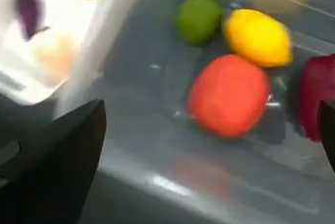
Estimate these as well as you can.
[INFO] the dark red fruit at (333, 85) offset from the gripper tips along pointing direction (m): 0.160
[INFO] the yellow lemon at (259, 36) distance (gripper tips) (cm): 20.2
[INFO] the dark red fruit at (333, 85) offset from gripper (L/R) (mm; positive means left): -117
